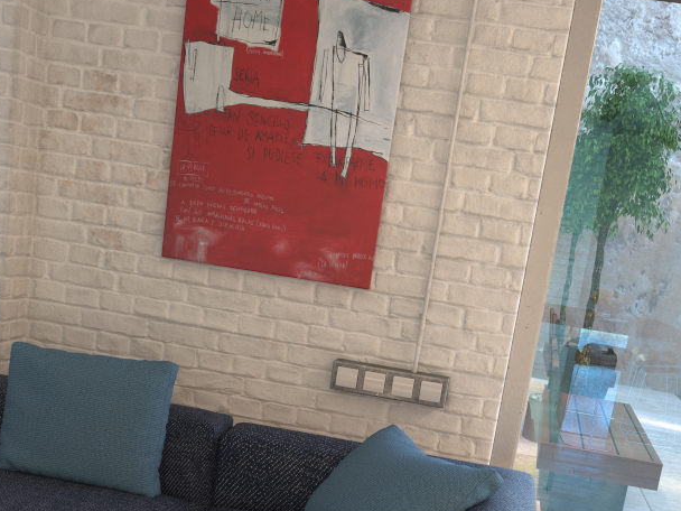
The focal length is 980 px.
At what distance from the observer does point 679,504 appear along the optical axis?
10.9ft

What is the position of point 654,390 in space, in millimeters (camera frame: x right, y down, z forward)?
(1085, 458, 3335)

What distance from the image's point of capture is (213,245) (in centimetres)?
348

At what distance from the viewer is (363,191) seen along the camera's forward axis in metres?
3.39

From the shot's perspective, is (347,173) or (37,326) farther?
(37,326)

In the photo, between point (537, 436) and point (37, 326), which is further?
point (37, 326)

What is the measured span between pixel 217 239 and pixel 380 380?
2.45 ft

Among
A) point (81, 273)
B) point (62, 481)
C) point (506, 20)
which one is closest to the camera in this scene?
point (62, 481)

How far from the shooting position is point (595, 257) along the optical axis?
337cm

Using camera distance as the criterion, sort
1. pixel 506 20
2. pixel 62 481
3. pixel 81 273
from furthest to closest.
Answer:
pixel 81 273, pixel 506 20, pixel 62 481

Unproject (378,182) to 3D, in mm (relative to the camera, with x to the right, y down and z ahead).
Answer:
(126, -234, 3377)

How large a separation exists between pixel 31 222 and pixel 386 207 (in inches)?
50.6

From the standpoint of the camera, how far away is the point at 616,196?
3.36m

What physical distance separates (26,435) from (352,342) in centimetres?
113

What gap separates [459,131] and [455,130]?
0.03 meters

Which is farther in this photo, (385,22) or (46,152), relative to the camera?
(46,152)

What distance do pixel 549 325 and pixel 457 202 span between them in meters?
0.53

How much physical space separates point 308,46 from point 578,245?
111cm

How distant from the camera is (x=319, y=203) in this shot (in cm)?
341

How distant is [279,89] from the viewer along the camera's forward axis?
11.3 ft

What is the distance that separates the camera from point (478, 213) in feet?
11.0

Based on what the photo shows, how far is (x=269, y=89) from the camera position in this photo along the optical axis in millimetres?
3443

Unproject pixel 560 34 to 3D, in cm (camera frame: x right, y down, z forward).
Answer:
(70, -68, 331)
